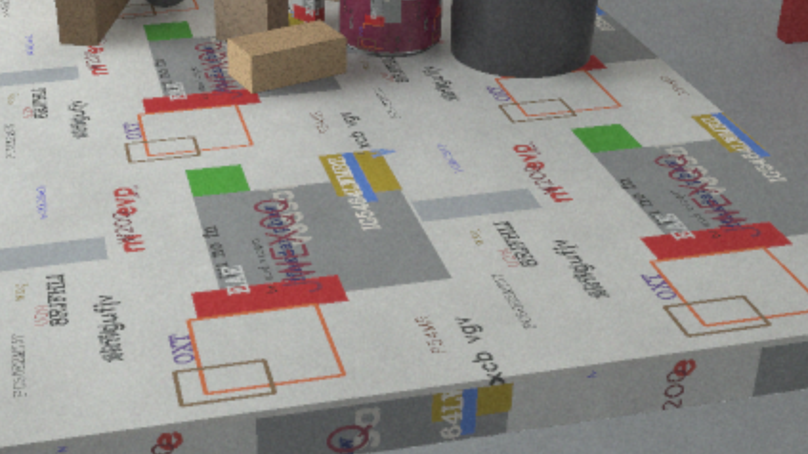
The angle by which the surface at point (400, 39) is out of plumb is 0 degrees.
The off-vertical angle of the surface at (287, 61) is 1 degree.
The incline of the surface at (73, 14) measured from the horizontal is 90 degrees.
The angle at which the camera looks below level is 30 degrees.
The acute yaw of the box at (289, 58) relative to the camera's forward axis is 58 degrees.
